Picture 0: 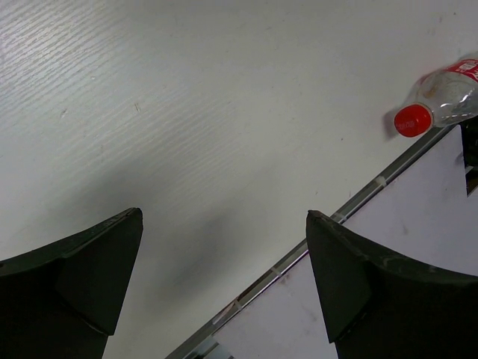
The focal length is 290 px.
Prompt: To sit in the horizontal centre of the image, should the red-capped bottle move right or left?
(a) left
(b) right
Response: (a) left

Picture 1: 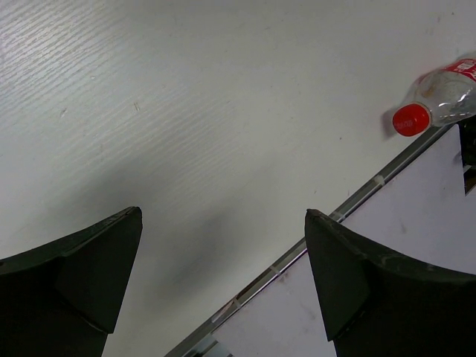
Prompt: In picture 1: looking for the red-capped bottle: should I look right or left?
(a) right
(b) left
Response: (a) right

